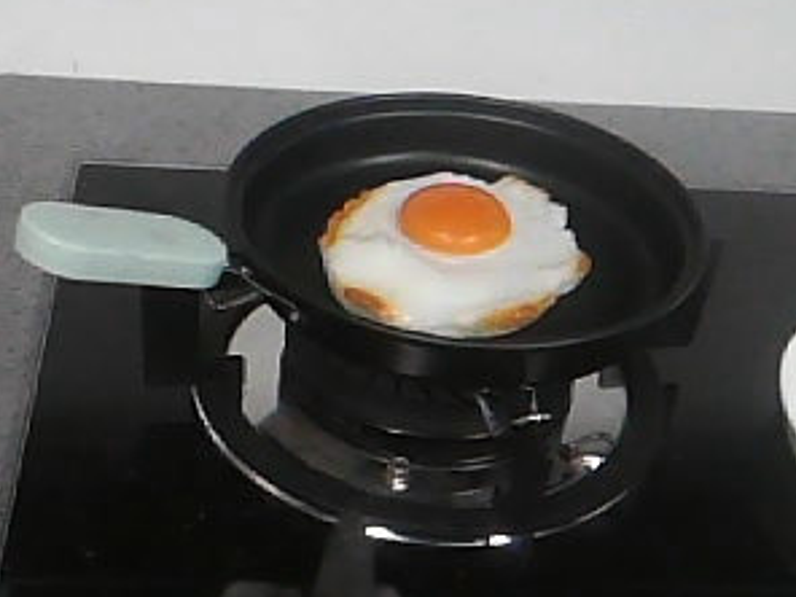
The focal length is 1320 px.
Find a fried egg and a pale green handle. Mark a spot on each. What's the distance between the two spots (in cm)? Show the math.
Fried egg: pixel (453, 251), depth ≈ 45.0 cm
Pale green handle: pixel (116, 246), depth ≈ 36.8 cm
Offset across the image ≈ 10.2 cm
Depth offset = 45.0 - 36.8 = 8.2 cm
Total distance = √(offset across the image² + depth offset²) = √(10.2² + 8.2²) = 13.1 cm
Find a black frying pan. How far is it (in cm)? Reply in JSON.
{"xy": [649, 259], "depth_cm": 44.7}
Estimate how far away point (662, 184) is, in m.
0.465
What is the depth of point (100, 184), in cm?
61.5
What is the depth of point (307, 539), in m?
0.442
